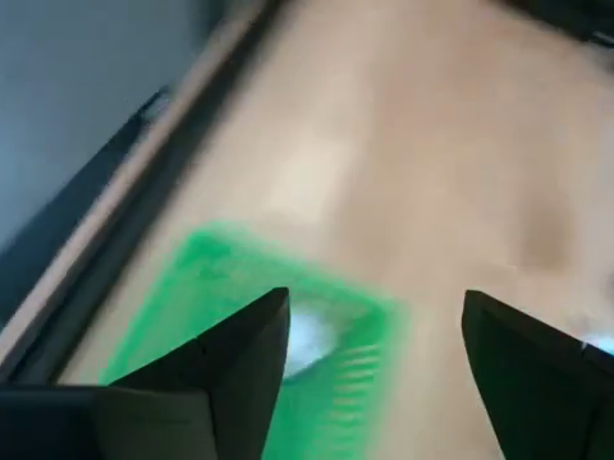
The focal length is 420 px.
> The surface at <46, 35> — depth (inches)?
~51.7 in
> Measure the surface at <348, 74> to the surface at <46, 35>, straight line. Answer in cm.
~134.7 cm
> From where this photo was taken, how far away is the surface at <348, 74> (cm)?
~35.2 cm
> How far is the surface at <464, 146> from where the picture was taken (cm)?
~34.1 cm
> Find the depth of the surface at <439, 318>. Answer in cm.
~27.0 cm
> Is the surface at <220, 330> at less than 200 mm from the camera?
yes
